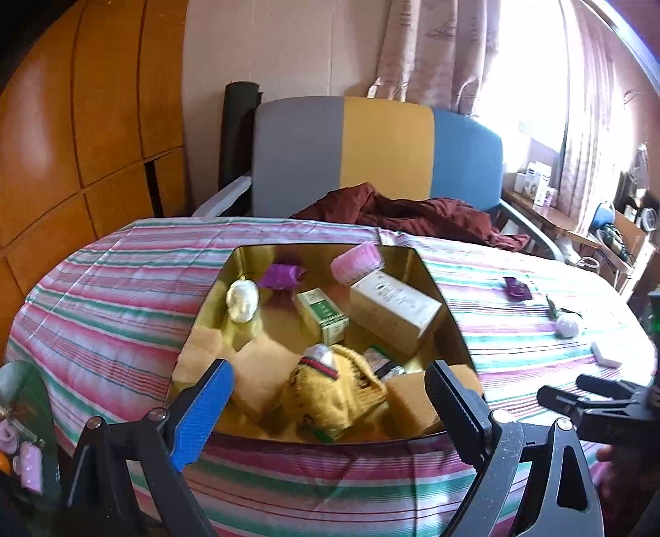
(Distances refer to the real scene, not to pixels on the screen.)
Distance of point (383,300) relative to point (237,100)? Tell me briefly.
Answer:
Just about 117.0 centimetres.
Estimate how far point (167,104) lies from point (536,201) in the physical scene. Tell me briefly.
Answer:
Around 201.4 centimetres, point to point.
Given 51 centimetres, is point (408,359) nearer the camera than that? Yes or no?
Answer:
Yes
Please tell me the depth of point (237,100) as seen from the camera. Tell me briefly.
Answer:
About 87.3 centimetres.
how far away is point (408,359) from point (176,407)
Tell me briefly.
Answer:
Best guess: 25.5 centimetres.
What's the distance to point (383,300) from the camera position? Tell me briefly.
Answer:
About 27.6 centimetres.
